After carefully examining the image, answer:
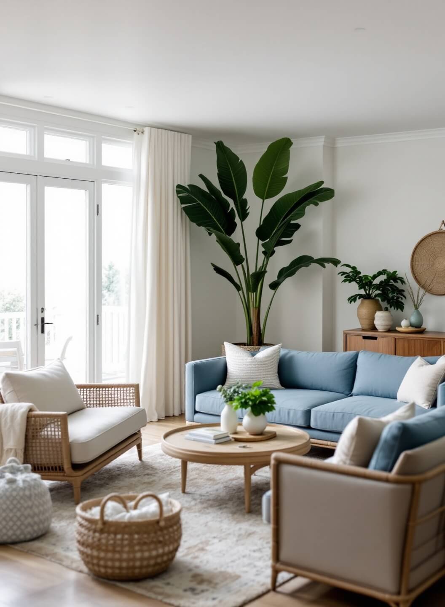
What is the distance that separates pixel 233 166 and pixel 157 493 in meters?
3.49

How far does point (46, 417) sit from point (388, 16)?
301 cm

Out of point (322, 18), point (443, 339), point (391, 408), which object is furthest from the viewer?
point (443, 339)

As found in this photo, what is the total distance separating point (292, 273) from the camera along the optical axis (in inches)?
272

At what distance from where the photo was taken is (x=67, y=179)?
243 inches

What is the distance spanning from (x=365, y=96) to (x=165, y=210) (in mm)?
2247

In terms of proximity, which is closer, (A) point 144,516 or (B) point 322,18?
(A) point 144,516

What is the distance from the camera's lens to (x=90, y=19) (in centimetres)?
378

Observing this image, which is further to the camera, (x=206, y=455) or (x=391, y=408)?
(x=391, y=408)

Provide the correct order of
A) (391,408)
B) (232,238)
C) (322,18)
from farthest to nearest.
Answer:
(232,238) → (391,408) → (322,18)

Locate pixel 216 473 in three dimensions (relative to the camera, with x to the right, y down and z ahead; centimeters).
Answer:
(-4, 119, 483)

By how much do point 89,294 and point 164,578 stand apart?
367 centimetres

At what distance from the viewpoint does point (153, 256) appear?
6.64m

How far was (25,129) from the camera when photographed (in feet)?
19.2

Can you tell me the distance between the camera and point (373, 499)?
268cm

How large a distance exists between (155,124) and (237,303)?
2325 millimetres

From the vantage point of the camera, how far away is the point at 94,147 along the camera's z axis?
641cm

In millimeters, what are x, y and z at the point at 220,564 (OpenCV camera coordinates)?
(-11, 1251, 3303)

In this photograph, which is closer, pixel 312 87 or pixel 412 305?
pixel 312 87

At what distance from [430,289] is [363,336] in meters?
0.81

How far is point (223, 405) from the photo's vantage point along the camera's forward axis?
532cm

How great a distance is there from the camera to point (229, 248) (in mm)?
6648

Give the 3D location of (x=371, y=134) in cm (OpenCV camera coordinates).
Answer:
(154, -174, 709)
